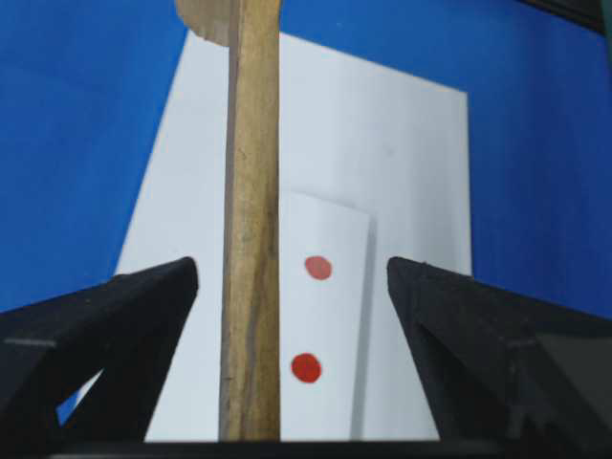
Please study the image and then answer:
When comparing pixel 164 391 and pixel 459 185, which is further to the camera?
pixel 459 185

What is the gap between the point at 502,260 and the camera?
439 mm

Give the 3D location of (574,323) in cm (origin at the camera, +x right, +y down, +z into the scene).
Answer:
(3.9, 1.2, 9.0)

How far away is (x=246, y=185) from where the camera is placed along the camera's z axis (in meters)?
0.139

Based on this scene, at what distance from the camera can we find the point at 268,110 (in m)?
0.148

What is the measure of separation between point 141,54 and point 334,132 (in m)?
0.146

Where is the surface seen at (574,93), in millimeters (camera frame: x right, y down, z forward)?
(240, -128, 548)

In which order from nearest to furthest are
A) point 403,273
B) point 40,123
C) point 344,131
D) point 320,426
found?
point 403,273, point 320,426, point 40,123, point 344,131

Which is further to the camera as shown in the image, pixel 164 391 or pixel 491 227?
pixel 491 227

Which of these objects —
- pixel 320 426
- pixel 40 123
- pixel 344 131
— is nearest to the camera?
pixel 320 426

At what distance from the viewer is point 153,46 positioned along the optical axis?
0.439m

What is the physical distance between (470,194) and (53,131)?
0.953 feet

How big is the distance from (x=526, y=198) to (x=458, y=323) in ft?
1.298

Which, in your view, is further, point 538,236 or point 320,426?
point 538,236

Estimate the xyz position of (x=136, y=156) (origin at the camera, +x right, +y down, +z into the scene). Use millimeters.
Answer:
(-105, -52, 394)

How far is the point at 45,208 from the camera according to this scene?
0.360 meters

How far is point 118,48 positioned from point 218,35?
0.257 meters

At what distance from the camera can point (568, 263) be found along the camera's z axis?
456mm

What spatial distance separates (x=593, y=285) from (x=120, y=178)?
0.339 meters

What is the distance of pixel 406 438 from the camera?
358 mm

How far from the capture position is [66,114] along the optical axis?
0.393m

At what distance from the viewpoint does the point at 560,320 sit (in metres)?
0.092
